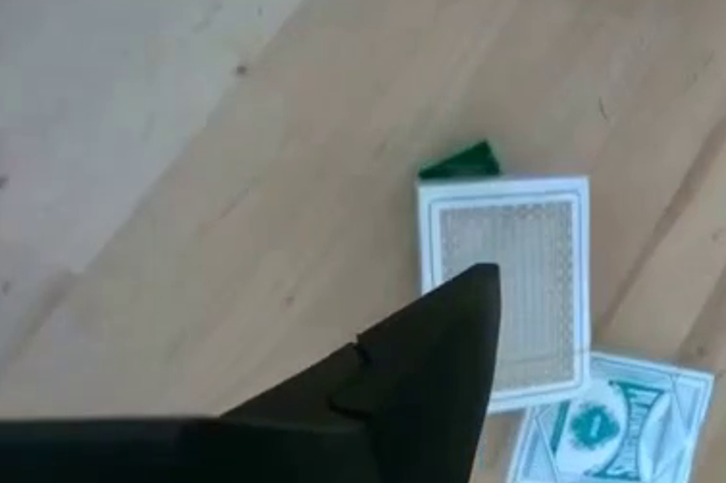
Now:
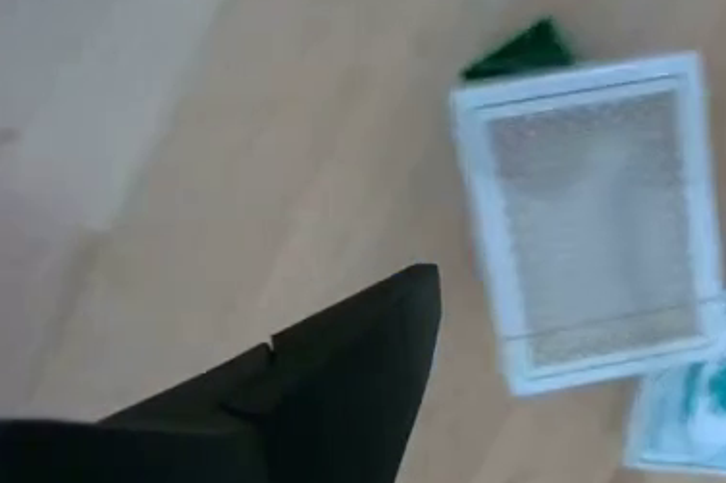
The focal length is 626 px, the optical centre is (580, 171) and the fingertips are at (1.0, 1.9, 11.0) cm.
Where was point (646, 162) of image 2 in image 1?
[546, 249]
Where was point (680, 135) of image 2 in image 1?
[572, 232]
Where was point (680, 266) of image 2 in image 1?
[563, 325]
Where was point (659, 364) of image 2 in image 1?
[543, 400]
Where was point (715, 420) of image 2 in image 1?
[575, 452]
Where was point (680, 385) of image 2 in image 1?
[552, 423]
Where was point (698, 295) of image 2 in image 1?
[574, 347]
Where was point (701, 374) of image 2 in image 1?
[567, 414]
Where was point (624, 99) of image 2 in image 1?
[536, 203]
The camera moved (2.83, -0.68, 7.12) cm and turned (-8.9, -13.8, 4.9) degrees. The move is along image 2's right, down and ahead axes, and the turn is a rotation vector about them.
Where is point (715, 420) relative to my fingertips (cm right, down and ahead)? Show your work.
Same point in image 1: (575, 452)
Lens distortion: small
Without the rotation = (575, 452) rotated by (8.9, 13.8, -4.9) degrees = (744, 341)
Parallax in y = 341 - 420 = -79 px
Pixels from centre = 341 - 171 = 170 px
Depth = (focal length * move down - pixels from centre * move ahead) / parallax = (626 * (-0.68) - 170 * 7.12) / (-79) = (-425.68 - 1210.4) / (-79) = -1636.08 / (-79) = 20.7 cm
Right of the camera = (x - centre x) * depth / focal length = (715 - 580) * 20.7 / 626 = 4.5 cm
Down from the camera = (y - centre y) * depth / focal length = (420 - 171) * 20.7 / 626 = 8.2 cm
Offset = (right, down, depth) - fingertips = (4.5, 8.2, 20.7) - (1.0, 1.9, 11.0) = (3.5, 6.3, 9.7) cm
Between the fingers? no
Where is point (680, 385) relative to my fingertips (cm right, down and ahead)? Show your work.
Same point in image 1: (552, 423)
Lens distortion: small
Without the rotation = (552, 423) rotated by (8.9, 13.8, -4.9) degrees = (719, 315)
Parallax in y = 315 - 385 = -70 px
Pixels from centre = 315 - 171 = 144 px
Depth = (focal length * move down - pixels from centre * move ahead) / parallax = (626 * (-0.68) - 144 * 7.12) / (-70) = (-425.68 - 1025.28) / (-70) = -1450.96 / (-70) = 20.7 cm
Right of the camera = (x - centre x) * depth / focal length = (680 - 580) * 20.7 / 626 = 3.3 cm
Down from the camera = (y - centre y) * depth / focal length = (385 - 171) * 20.7 / 626 = 7.1 cm
Offset = (right, down, depth) - fingertips = (3.3, 7.1, 20.7) - (1.0, 1.9, 11.0) = (2.3, 5.2, 9.7) cm
Between the fingers? no
